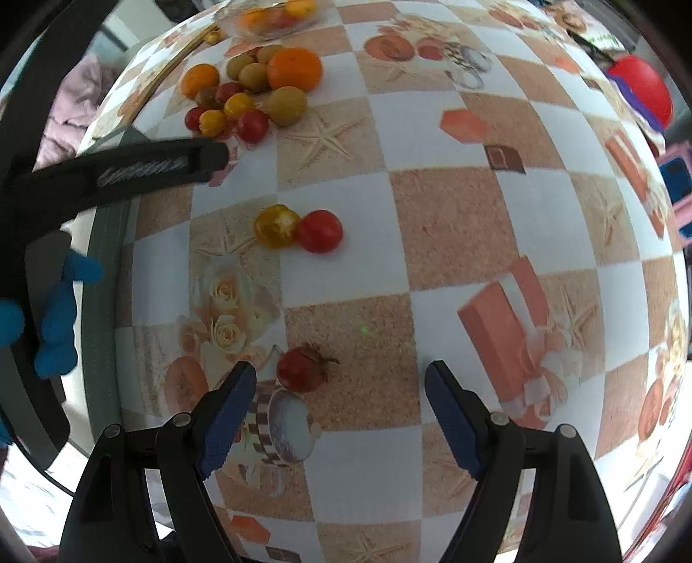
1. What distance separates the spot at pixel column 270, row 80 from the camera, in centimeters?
approximately 13.3 cm
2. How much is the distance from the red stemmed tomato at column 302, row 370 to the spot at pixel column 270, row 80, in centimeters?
approximately 18.3 cm
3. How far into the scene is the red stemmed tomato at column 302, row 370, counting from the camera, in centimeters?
approximately 11.3 cm
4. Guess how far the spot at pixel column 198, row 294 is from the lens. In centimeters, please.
approximately 14.5 cm
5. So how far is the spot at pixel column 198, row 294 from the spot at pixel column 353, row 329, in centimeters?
approximately 9.5 cm
